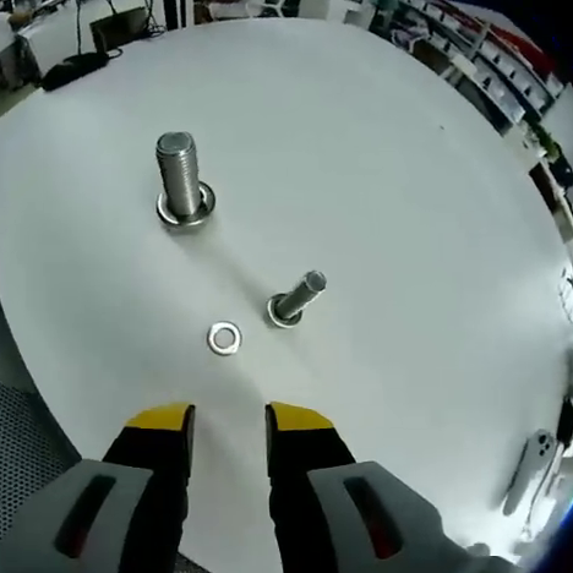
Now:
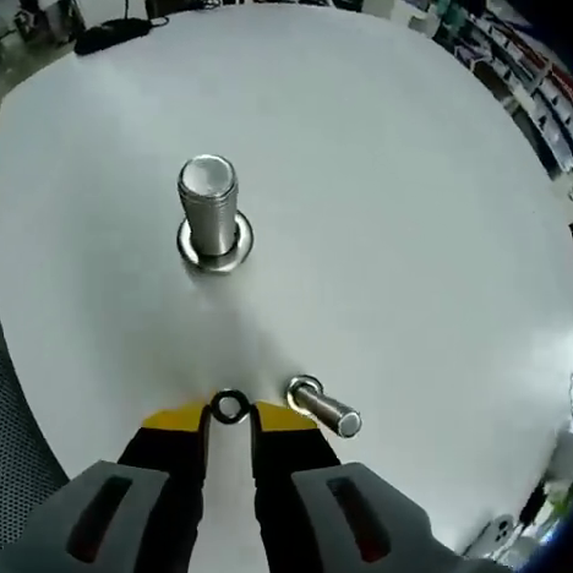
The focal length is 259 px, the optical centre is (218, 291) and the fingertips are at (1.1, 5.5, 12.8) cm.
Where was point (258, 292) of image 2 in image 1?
[227, 238]
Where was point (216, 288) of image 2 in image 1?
[191, 241]
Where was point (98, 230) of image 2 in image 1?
[86, 219]
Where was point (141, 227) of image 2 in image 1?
[123, 209]
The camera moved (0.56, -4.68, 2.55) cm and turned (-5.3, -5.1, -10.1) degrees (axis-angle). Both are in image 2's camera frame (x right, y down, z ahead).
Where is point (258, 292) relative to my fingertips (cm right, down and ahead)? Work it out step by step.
Match in image 1: (227, 238)
Lens distortion: small
With the camera's turn undone = (227, 238) rotated by (5.3, 5.1, 10.1) degrees = (262, 217)
Parallax in y = 217 - 292 = -75 px
Pixels from centre = 217 - 291 = -74 px
Depth = (focal length * move down - pixels from centre * move ahead) / parallax = (259 * (-4.68) - (-74) * 2.55) / (-75) = (-1212.12 - (-188.7)) / (-75) = -1023.42 / (-75) = 13.6 cm
Right of the camera = (x - centre x) * depth / focal length = (258 - 218) * 13.6 / 259 = 2.1 cm
Down from the camera = (y - centre y) * depth / focal length = (292 - 291) * 13.6 / 259 = 0.1 cm
Offset = (right, down, depth) - fingertips = (2.1, 0.1, 13.6) - (1.1, 5.5, 12.8) = (1.0, -5.4, 0.8) cm
Between the fingers? no
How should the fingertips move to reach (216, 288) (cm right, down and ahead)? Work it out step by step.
Match in image 1: (191, 241)
Lens distortion: small
With the camera's turn undone = (191, 241) rotated by (5.3, 5.1, 10.1) degrees = (225, 214)
Parallax in y = 214 - 288 = -74 px
Pixels from centre = 214 - 291 = -77 px
Depth = (focal length * move down - pixels from centre * move ahead) / parallax = (259 * (-4.68) - (-77) * 2.55) / (-74) = (-1212.12 - (-196.35)) / (-74) = -1015.77 / (-74) = 13.7 cm
Right of the camera = (x - centre x) * depth / focal length = (216 - 218) * 13.7 / 259 = -0.1 cm
Down from the camera = (y - centre y) * depth / focal length = (288 - 291) * 13.7 / 259 = -0.2 cm
Offset = (right, down, depth) - fingertips = (-0.1, -0.2, 13.7) - (1.1, 5.5, 12.8) = (-1.2, -5.7, 0.9) cm
Between the fingers? no
